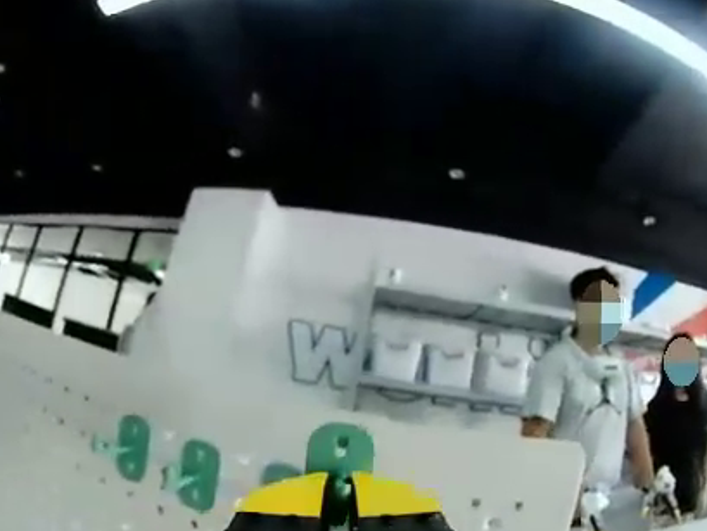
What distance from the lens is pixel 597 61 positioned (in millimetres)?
1347

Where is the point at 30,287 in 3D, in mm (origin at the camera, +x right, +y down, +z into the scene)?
(-4291, 161, 3467)

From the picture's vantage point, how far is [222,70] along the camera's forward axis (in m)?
1.844

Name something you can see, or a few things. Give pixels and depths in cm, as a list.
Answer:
- green hook (339, 452): 11.7 cm

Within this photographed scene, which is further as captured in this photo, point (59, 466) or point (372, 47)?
point (372, 47)

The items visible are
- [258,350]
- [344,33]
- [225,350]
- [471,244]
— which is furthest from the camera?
[471,244]

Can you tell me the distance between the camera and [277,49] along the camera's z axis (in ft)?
5.570

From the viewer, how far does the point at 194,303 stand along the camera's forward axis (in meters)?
2.569

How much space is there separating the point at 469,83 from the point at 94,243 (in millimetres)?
4234

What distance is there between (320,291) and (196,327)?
0.981 meters

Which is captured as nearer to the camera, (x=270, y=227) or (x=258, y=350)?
(x=258, y=350)

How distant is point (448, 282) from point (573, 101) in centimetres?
160.8

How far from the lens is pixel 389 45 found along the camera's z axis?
5.288ft

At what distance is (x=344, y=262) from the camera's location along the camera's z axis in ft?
9.368

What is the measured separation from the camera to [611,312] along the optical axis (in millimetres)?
1109

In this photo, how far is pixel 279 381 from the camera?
2.516 m

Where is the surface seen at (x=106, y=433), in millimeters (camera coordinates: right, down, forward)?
(-165, 108, 184)

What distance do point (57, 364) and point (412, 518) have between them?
0.273 m
